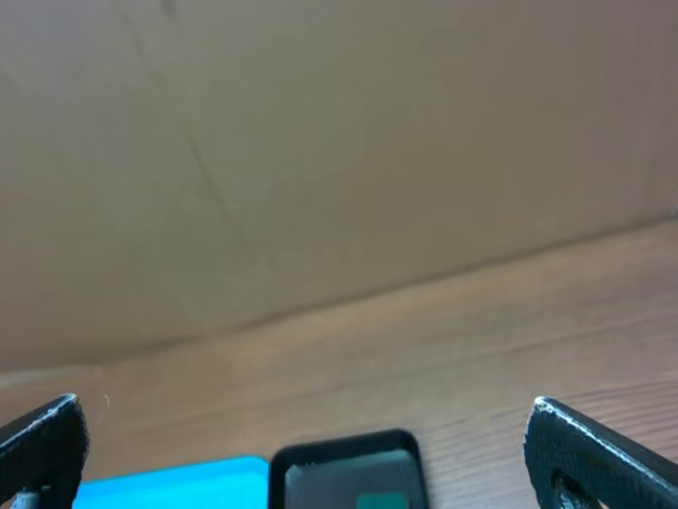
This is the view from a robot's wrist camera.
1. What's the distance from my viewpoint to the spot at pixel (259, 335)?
The spot at pixel (259, 335) sits about 0.813 metres away.
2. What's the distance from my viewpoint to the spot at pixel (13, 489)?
The spot at pixel (13, 489) sits about 0.069 metres away.
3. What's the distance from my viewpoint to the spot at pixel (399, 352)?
The spot at pixel (399, 352) sits about 0.704 metres away.
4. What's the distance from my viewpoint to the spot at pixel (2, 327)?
The spot at pixel (2, 327) sits about 0.768 metres away.
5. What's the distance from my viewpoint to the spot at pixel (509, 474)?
The spot at pixel (509, 474) sits about 0.536 metres away.
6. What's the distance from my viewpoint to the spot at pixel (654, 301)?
The spot at pixel (654, 301) sits about 0.656 metres away.
